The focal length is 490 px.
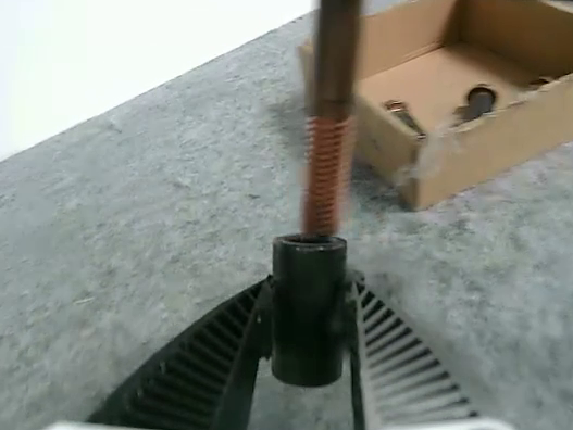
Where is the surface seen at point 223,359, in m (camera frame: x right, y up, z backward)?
(-0.013, -0.030, -0.101)

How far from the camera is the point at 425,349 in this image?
0.324ft

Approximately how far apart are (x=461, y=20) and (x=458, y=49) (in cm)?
2.4

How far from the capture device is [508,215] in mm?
258

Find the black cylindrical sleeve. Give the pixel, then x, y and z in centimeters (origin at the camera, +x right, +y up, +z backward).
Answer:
(307, 285), at (0.5, -1.8, -12.3)

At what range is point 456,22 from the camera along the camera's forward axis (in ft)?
1.294

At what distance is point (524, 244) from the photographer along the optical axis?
9.52 inches

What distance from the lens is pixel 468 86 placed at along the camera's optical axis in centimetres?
35.3

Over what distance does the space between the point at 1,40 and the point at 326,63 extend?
37.1 cm

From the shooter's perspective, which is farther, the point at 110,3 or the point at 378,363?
the point at 110,3

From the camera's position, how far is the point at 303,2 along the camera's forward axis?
1.691 feet

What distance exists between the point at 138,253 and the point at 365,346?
225 millimetres

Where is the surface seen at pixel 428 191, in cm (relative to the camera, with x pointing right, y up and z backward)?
(7.8, 1.3, -26.7)

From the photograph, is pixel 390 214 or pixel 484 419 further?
pixel 390 214

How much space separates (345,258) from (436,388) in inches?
1.82

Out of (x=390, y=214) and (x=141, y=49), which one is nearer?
(x=390, y=214)

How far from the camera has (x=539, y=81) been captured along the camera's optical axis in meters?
0.334

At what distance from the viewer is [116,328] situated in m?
0.260
